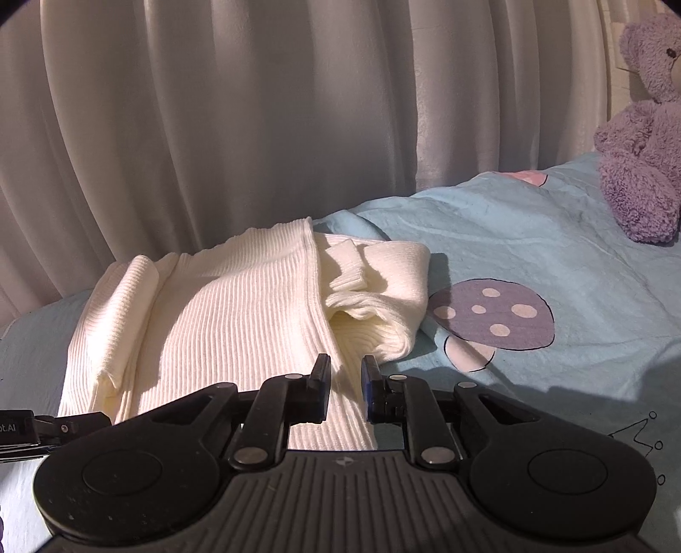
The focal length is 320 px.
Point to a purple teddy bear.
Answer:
[643, 141]

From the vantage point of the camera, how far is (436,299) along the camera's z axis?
0.785 feet

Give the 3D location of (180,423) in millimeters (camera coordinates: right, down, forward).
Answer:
(-42, 34, 69)

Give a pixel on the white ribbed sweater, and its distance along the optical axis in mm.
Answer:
(221,323), 224 mm

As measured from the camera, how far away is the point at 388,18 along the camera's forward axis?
12.03 inches

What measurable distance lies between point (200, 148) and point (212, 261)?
6.98 inches

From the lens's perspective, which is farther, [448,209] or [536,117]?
[536,117]

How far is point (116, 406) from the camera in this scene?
16.8 centimetres

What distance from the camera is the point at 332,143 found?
0.42m

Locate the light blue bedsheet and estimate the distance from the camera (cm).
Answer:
(532, 238), 25.5 cm

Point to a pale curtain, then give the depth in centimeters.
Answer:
[256, 128], 38.0 centimeters

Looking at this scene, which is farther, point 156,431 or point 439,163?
point 439,163

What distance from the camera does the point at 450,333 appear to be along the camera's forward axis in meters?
0.20

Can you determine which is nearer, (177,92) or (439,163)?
(177,92)

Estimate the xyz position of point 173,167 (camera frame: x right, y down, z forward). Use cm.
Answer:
(-24.7, -17.7, 38.8)

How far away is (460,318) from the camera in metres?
0.22

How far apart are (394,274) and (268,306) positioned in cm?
9.6

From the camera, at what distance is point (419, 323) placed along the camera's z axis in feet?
0.68

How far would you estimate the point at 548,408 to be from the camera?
14.5 centimetres

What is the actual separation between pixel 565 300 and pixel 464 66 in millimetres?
359

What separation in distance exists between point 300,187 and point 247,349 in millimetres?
318
